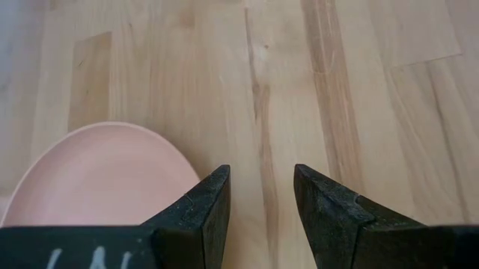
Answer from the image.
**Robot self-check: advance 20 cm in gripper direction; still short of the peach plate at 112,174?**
No.

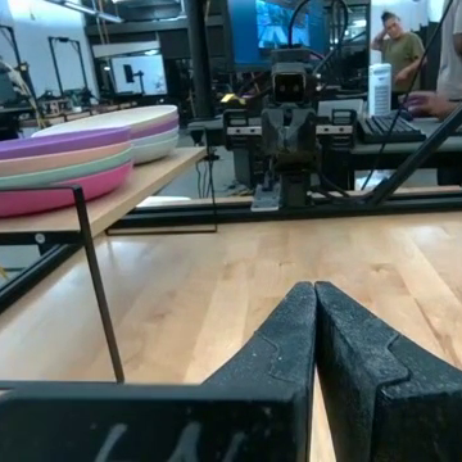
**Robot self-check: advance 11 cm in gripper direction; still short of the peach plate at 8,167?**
Yes.

